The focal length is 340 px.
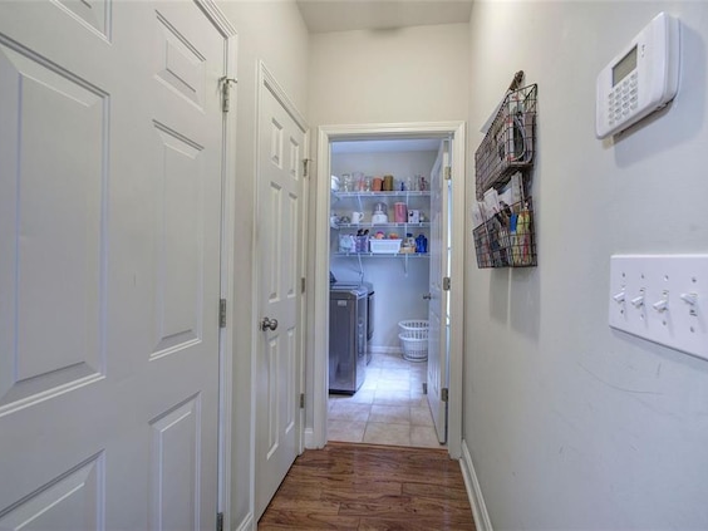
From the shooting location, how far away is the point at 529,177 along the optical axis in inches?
39.9

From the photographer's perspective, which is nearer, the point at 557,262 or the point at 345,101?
the point at 557,262

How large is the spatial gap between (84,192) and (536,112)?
115 centimetres

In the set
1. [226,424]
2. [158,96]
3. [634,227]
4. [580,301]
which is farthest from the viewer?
[226,424]

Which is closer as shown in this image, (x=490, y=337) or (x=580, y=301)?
(x=580, y=301)

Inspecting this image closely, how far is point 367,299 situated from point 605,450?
3.05 metres

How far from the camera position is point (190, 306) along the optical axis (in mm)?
1076

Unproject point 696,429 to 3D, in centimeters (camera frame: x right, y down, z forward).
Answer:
(42, 20, 40)

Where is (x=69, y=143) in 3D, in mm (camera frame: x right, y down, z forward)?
(-560, -241, 697)

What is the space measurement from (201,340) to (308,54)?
75.4 inches

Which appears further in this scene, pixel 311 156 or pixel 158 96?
pixel 311 156

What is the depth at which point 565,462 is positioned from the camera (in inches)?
29.2

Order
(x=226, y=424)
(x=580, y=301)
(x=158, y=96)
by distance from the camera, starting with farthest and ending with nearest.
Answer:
(x=226, y=424), (x=158, y=96), (x=580, y=301)

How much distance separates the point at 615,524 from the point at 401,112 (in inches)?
82.9

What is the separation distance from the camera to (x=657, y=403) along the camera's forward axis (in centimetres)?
46

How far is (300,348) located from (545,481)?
1499 millimetres

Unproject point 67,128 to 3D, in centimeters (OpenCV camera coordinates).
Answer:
(-56, -27, 69)

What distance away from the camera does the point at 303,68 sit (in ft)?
6.85

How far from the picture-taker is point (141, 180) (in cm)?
87

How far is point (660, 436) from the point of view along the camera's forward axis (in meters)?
0.46

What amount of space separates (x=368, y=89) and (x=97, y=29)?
1.66m

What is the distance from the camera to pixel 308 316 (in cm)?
217

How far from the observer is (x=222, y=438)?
49.7 inches
